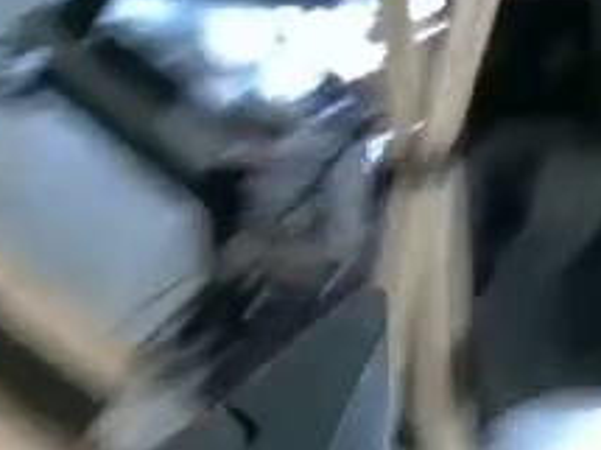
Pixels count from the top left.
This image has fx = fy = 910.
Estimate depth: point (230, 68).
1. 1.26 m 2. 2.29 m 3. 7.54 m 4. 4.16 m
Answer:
1
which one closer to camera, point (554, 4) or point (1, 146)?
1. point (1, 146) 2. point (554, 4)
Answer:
2
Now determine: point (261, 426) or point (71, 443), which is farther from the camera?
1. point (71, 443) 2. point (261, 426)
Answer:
1
